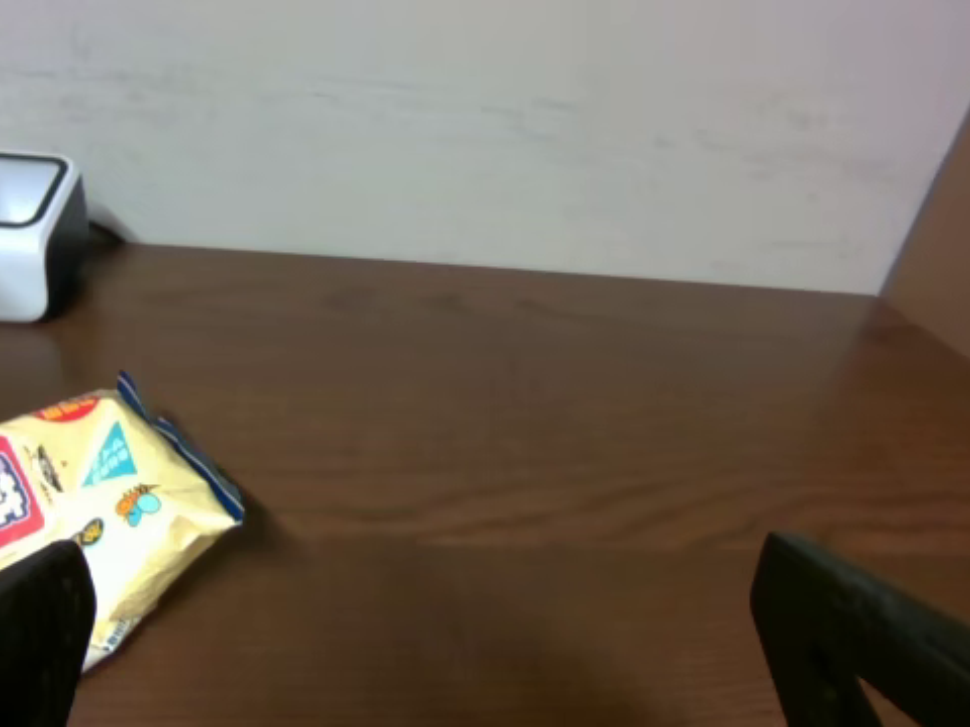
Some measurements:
1. Is the tool tip left of the chip bag seen at [85, 473]? Format: JSON
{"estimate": false}
2. What's the approach distance from the fingertips to the chip bag seen at [85, 473] (cm)? Format: JSON
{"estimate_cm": 15.1}
